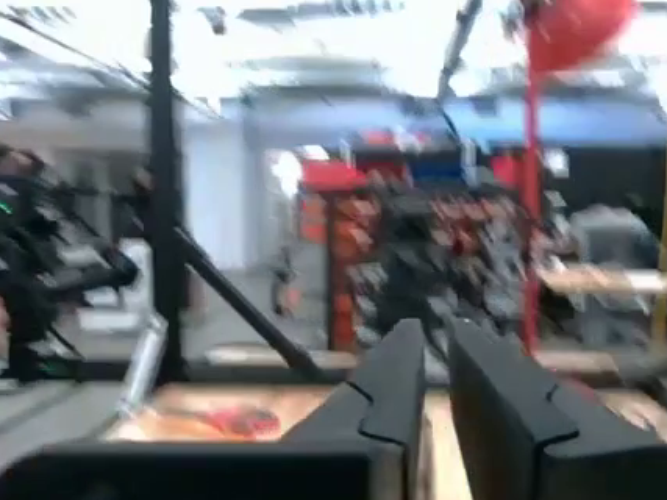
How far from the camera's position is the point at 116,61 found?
4343mm

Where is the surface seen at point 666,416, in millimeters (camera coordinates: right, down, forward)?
(440, 221, 624)

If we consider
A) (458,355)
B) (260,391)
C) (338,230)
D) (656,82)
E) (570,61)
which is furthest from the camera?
(656,82)

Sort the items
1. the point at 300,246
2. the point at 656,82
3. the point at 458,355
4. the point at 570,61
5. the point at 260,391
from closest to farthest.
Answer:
the point at 458,355
the point at 570,61
the point at 260,391
the point at 300,246
the point at 656,82

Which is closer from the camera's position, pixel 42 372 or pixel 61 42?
pixel 42 372

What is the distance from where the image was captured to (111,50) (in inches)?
166.69

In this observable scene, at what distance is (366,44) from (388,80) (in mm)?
473

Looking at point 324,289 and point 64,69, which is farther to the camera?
point 64,69

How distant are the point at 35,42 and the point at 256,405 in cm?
440.5

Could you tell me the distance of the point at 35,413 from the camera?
2683 mm

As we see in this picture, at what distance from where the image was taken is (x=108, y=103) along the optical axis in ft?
15.016

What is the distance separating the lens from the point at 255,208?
478.9 cm

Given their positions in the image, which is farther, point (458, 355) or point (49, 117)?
point (49, 117)

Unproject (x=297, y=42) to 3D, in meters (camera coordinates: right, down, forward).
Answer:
(-0.285, -1.705, 4.212)

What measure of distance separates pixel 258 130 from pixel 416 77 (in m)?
1.519

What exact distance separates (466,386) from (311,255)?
2.698 metres

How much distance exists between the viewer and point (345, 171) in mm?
2573

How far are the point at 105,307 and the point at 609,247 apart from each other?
11.092 ft

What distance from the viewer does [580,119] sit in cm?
423.0

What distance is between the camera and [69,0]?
3.792 m

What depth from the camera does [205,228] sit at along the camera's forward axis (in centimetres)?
476.5

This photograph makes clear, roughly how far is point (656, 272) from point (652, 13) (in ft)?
7.417

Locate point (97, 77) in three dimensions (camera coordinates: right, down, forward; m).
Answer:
(-1.981, -1.461, 4.476)
